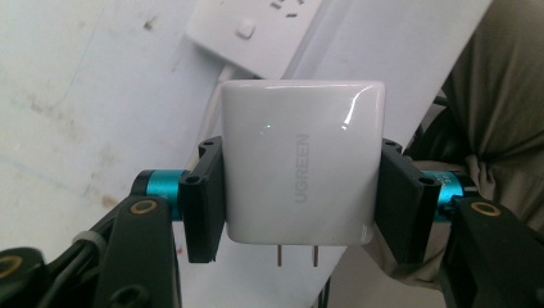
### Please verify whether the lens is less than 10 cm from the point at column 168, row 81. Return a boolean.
False

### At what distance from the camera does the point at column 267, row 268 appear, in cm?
Around 26.8 cm.

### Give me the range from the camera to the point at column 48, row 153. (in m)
Around 0.252 m.

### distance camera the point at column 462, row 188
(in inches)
Around 3.2 in.

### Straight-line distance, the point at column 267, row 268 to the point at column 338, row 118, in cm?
Around 21.8 cm.

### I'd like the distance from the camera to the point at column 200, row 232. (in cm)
Around 8.0 cm.

